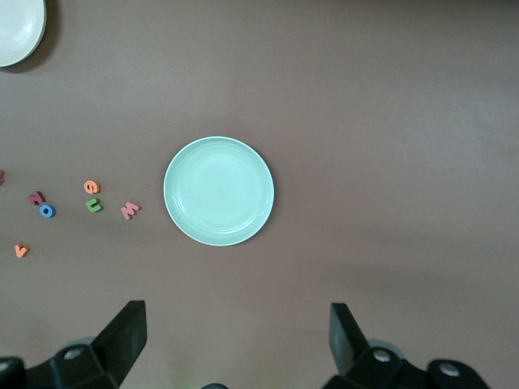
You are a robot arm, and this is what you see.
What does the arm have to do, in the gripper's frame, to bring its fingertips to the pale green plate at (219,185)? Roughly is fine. Left by 2 inches, up by 1 inch, forward by 17 inches.
